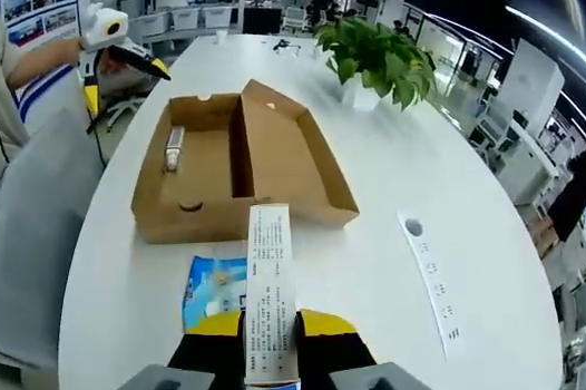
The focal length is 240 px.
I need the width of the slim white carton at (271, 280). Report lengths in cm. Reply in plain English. To fit around the slim white carton at (271, 280), the fingers should spread 2.7 cm.
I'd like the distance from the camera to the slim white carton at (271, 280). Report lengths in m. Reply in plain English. The slim white carton at (271, 280) has a depth from the camera of 0.131 m.
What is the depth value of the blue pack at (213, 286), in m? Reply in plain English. The blue pack at (213, 286) appears at a camera distance of 0.249 m.
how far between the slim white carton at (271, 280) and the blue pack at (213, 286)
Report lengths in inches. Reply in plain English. Taking depth into account, the slim white carton at (271, 280) and the blue pack at (213, 286) are 5.6 in apart.
